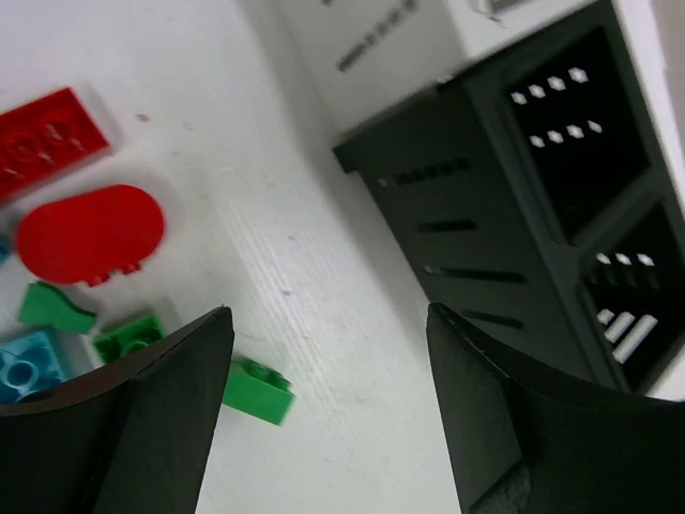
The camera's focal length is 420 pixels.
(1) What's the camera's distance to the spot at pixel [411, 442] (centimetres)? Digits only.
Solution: 31.3
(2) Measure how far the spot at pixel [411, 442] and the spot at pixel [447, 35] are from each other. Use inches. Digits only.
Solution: 10.6
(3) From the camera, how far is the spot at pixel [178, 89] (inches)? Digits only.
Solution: 9.4
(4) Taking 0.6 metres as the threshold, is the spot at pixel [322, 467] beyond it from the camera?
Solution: no
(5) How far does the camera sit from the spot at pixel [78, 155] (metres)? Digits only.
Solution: 0.199
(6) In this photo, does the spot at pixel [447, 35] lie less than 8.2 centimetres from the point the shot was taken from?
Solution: no
